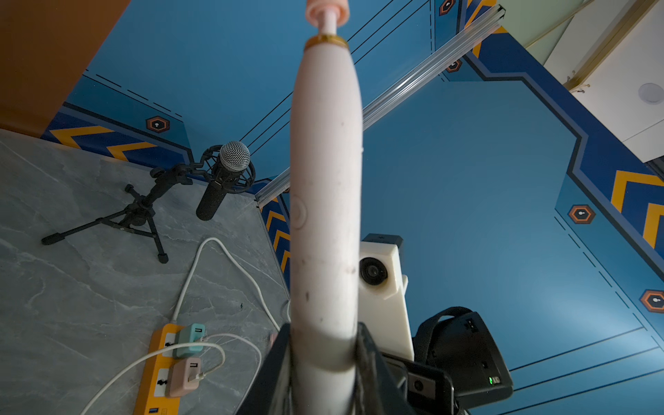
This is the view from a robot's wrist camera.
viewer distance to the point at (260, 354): 22.0 inches
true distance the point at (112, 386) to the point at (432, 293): 26.3 inches
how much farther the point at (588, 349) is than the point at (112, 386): 6.2 inches
